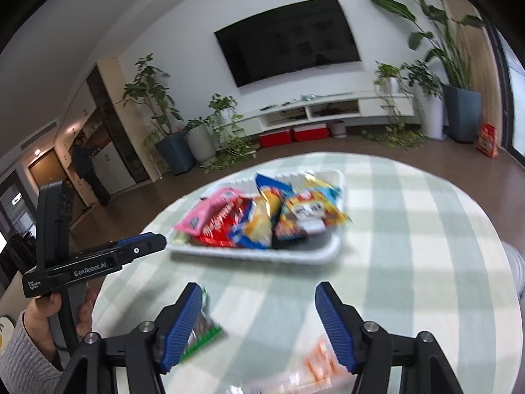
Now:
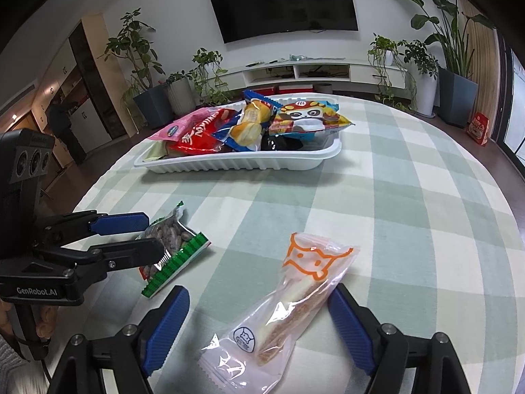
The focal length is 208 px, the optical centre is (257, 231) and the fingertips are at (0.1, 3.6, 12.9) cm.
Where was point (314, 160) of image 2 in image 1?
[316, 257]
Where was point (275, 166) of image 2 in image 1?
[284, 261]
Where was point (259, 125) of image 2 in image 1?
[269, 221]
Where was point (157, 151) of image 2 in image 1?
[182, 235]
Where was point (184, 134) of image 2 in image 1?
[204, 226]
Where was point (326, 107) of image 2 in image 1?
[326, 201]
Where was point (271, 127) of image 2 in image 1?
[278, 232]
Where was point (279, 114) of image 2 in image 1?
[284, 214]
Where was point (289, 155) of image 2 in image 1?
[294, 255]
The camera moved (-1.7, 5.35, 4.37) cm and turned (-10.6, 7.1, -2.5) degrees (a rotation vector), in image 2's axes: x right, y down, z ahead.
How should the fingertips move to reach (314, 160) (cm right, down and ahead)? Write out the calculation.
Same point in image 1: (316, 257)
Lens distortion: too large to triangulate
Depth by eye ≈ 17.6 cm
Right of the camera ≈ 5.2 cm
Down from the camera ≈ -6.4 cm
From the fingertips = (right, down, depth) − fingertips = (5.2, -6.4, 17.6) − (0.1, 3.6, 12.9) = (5.1, -10.0, 4.7) cm
Would closing now pinch that exact spot? no
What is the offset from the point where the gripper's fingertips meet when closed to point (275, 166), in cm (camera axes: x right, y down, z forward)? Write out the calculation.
Same point in image 1: (284, 261)
Lens distortion: small
Corrected for the turn = (284, 261) rotated by (10.6, -7.1, 2.5) degrees = (257, 223)
Shift in y = 223 − 166 = 57 px
Pixels from centre = 223 − 231 = -8 px
Depth = (focal length × move down − pixels from centre × move ahead) ÷ shift = (208 × 5.35 − (-8) × 4.37) ÷ 57 = (1112.8 − (-34.96)) ÷ 57 = 1147.76 ÷ 57 = 20.1 cm
Right of the camera ≈ 1.8 cm
Down from the camera ≈ -6.5 cm
From the fingertips = (right, down, depth) − fingertips = (1.8, -6.5, 20.1) − (0.1, 3.6, 12.9) = (1.7, -10.1, 7.2) cm
Would closing now pinch that exact spot? no
